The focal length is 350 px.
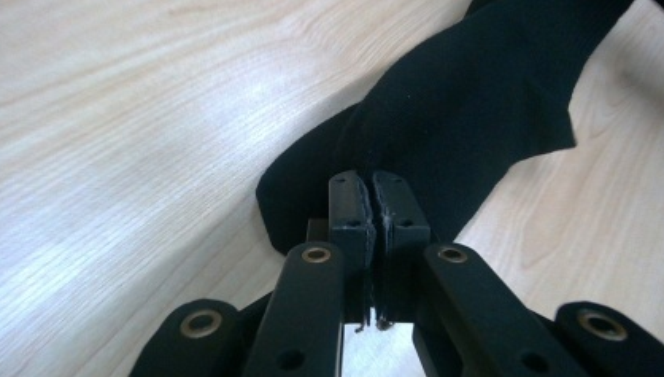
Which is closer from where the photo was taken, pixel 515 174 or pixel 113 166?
pixel 113 166

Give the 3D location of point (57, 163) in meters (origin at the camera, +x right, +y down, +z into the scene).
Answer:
(-0.110, -0.010, 0.137)

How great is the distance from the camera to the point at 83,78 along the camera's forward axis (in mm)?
152

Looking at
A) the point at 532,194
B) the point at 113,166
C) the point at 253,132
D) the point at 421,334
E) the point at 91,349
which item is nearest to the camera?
the point at 421,334

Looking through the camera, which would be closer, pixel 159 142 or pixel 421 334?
pixel 421 334

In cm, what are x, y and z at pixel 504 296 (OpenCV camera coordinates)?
(3.0, 1.9, 6.0)

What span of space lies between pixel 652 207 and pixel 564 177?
0.07 meters

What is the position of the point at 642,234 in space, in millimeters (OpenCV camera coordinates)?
(202, 30, 223)

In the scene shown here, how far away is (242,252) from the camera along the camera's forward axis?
0.14m

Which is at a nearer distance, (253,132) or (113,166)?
(113,166)

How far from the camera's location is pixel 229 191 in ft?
0.50

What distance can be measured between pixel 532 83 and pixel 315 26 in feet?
0.45

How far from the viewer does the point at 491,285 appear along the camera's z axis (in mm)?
63

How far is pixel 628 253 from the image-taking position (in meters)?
0.21

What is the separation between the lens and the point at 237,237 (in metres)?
0.15

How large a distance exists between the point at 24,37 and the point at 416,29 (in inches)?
8.34

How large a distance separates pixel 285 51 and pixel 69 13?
0.10 metres

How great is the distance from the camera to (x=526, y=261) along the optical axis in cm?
18.7

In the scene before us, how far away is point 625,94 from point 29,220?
39.3 centimetres

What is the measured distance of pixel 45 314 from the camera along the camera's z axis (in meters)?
0.12

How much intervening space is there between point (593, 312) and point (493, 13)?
0.652 ft

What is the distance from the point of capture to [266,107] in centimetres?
17.4

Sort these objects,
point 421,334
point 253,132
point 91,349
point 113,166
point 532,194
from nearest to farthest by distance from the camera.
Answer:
1. point 421,334
2. point 91,349
3. point 113,166
4. point 253,132
5. point 532,194
